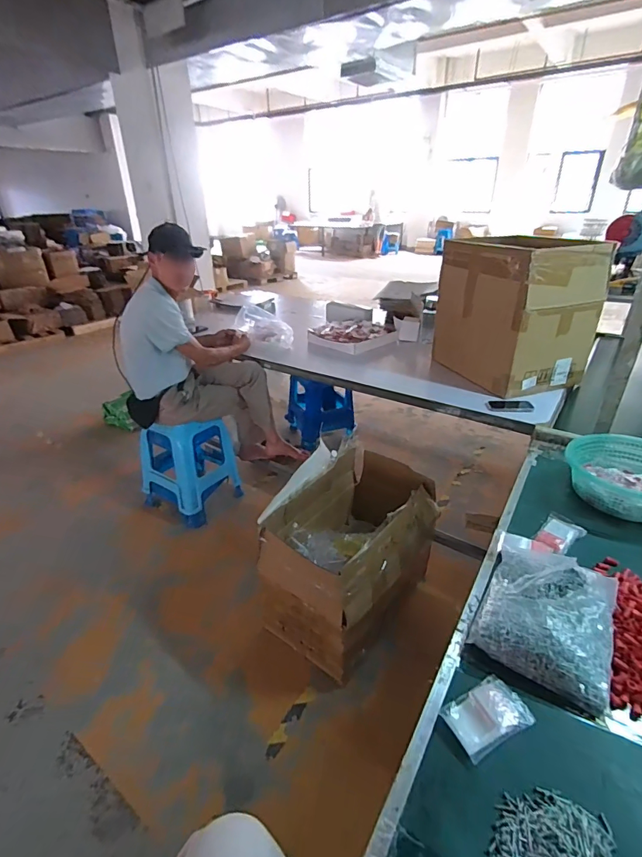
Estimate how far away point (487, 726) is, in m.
0.60
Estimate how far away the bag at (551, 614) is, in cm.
74.8
